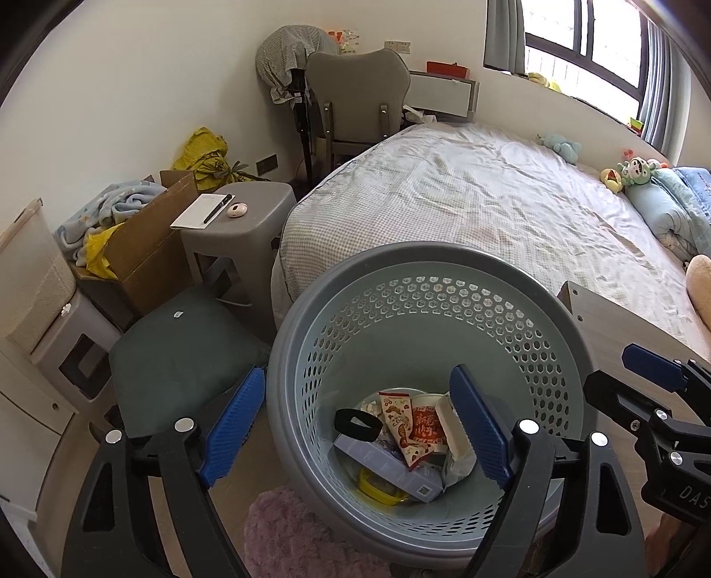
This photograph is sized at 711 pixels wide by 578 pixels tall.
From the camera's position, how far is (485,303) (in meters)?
0.271

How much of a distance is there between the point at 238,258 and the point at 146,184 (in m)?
0.546

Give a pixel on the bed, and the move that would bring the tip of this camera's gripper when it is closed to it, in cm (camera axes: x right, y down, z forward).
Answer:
(489, 199), offset (31.9, -28.6, 44.2)

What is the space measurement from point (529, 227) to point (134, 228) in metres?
1.005

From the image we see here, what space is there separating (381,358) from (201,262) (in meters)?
0.636

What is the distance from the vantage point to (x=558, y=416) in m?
0.184

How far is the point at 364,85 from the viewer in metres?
0.882

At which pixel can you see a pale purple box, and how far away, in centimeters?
(390, 467), 28.8 centimeters

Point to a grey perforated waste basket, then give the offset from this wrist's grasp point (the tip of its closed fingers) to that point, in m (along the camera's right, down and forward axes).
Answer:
(427, 254), offset (0.067, -0.082, 0.122)

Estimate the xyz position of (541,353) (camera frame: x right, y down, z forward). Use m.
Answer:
(0.187, 0.050, 0.228)

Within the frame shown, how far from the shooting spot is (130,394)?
1.383ft

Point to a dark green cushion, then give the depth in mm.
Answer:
(186, 346), 518 mm

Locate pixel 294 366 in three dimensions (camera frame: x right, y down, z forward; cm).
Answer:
(-4.2, 4.2, 17.7)

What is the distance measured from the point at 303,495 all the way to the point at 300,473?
0.52 inches

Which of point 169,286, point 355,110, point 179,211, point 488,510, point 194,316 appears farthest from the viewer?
point 355,110

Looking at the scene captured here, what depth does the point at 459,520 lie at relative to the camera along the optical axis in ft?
0.532

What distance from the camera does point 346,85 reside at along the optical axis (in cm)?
90.6

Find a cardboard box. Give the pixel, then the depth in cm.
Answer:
[147,239], 61.4 cm

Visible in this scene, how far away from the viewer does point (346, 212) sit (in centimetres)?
50.4

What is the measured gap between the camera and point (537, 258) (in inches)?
17.37

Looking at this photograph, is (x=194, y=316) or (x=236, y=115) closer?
(x=194, y=316)

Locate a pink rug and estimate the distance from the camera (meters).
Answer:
[288, 534], 0.210 meters

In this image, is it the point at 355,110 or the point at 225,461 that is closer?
the point at 225,461
